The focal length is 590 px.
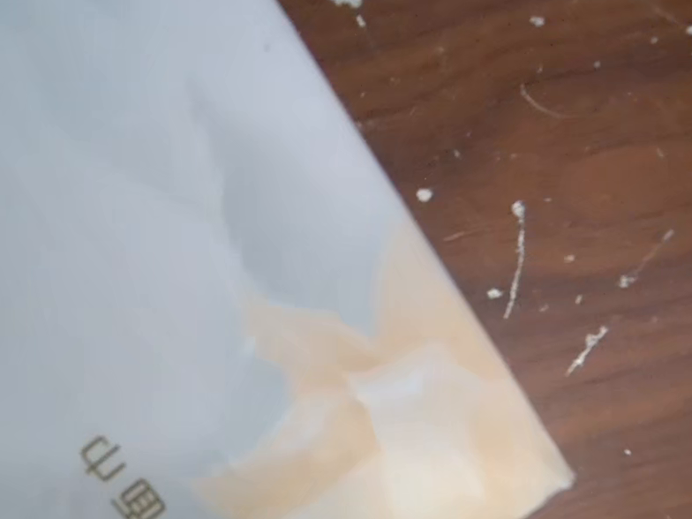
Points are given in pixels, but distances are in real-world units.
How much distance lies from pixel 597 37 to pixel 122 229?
12.8 centimetres

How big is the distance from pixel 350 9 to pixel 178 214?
0.258 ft

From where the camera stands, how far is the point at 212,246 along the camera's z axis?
89mm

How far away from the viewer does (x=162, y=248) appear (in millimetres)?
87

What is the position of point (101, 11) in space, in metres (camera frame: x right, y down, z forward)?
(-0.034, -0.032, 0.083)

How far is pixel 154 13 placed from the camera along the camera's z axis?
85 millimetres

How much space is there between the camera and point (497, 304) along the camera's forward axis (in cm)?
16.1

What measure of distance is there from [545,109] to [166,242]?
0.355ft

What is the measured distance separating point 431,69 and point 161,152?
0.084 metres

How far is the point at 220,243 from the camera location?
8.9cm

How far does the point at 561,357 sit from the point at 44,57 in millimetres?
138

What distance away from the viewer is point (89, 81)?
0.083 meters

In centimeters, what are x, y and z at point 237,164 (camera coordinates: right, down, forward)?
(-1.6, -1.2, 8.8)

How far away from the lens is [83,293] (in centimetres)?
8.5

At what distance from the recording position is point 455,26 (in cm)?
15.5

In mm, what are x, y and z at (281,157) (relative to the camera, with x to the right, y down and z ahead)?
(-10, -13, 90)

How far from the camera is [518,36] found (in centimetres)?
16.0
